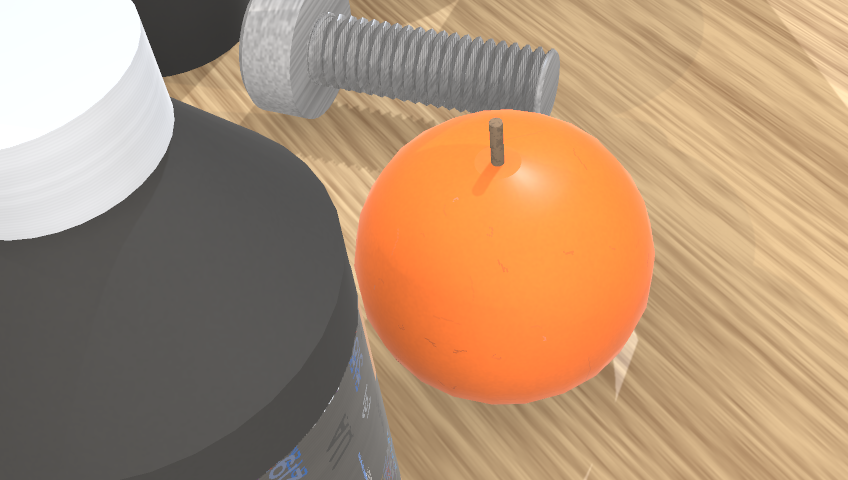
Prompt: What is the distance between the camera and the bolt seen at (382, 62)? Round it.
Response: 26 cm

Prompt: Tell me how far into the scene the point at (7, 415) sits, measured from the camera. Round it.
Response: 12 cm

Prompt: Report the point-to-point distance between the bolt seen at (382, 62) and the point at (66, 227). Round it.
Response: 16 cm

